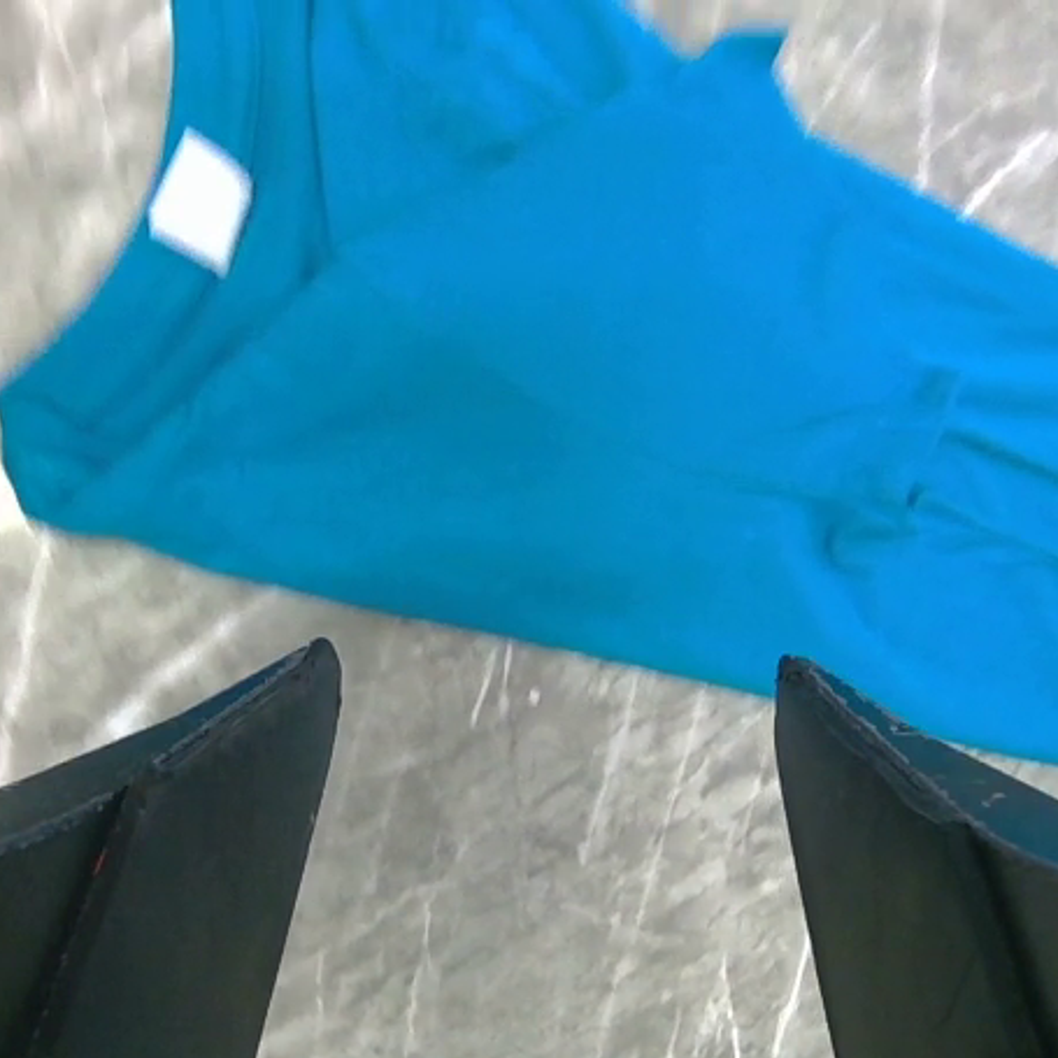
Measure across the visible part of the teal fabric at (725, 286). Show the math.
Physical size ≈ 22.4 cm
Edges: (639, 662), (774, 78)
Size in pixels = √((774 − 639)² + (662 − 78)²) = 599 px
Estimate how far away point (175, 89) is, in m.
0.25
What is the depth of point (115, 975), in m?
0.08
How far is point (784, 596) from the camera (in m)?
0.34
